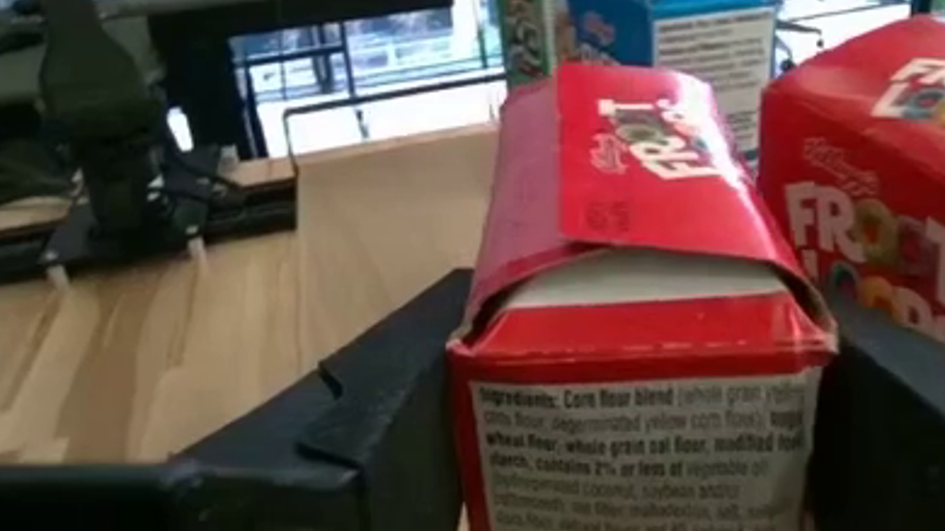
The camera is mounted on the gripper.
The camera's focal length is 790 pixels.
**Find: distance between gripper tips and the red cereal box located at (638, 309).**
The fingertips are 1 in from the red cereal box located at (638, 309).

